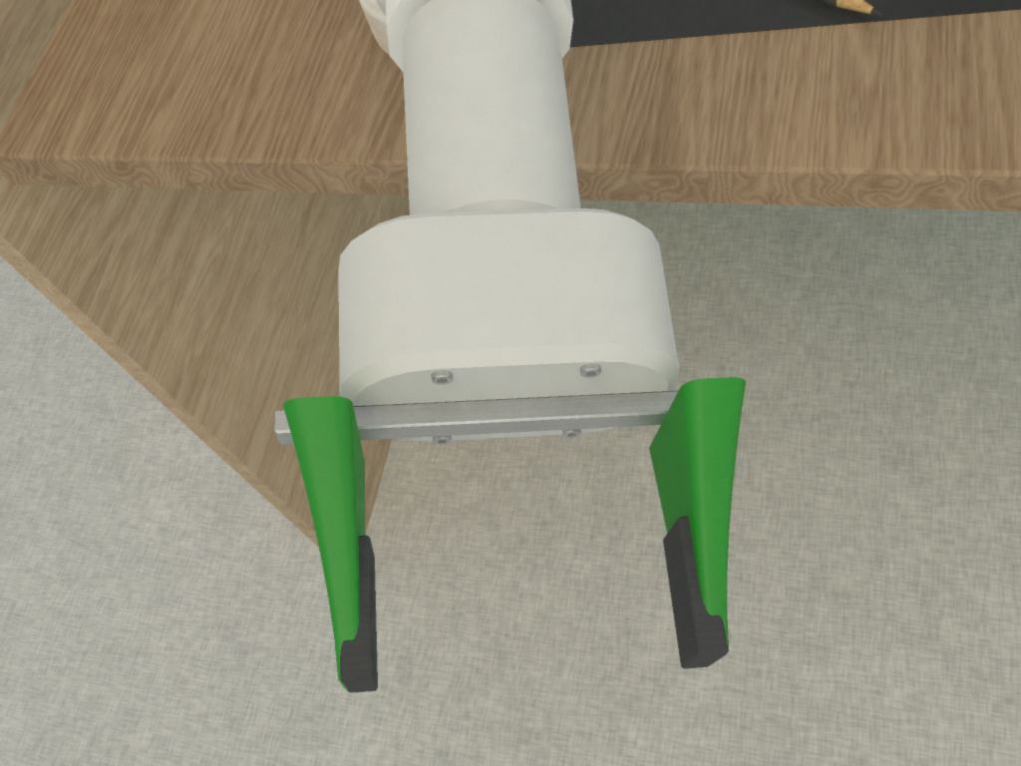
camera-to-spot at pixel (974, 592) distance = 1118 mm
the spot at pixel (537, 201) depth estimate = 250 mm
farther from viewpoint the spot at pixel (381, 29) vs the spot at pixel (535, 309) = the spot at pixel (381, 29)
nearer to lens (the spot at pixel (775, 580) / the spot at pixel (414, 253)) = the spot at pixel (414, 253)
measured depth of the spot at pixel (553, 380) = 239 mm
